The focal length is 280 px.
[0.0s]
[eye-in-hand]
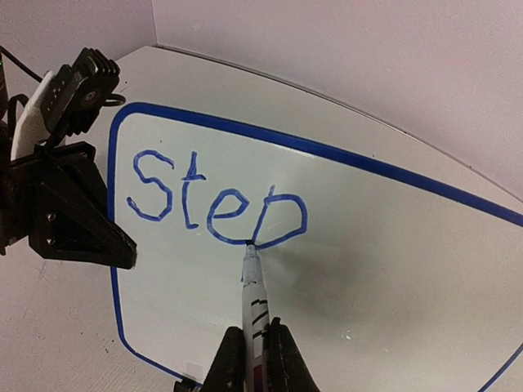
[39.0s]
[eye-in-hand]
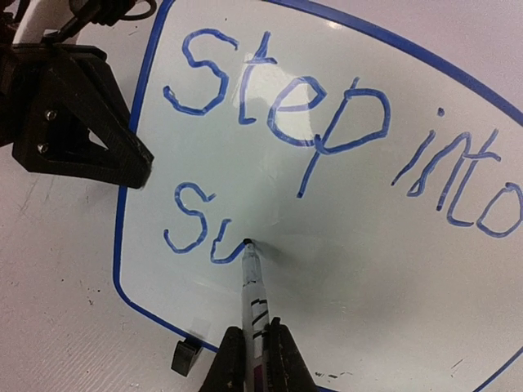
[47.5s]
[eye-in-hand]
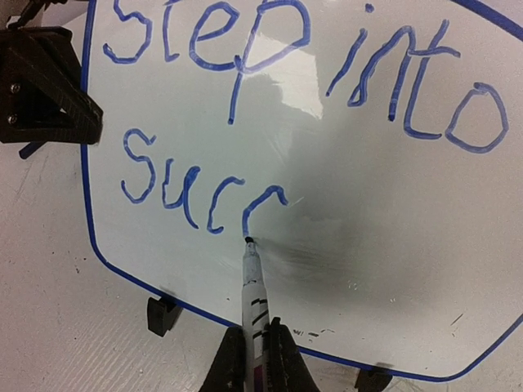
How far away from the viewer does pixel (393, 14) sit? Roughly 3.1 inches.
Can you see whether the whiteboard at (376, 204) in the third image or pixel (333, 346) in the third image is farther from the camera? Looks like pixel (333, 346) in the third image.
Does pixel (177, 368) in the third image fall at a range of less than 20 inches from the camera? yes
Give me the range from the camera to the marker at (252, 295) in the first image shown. That's 4.2 inches.
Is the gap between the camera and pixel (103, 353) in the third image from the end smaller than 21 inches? yes
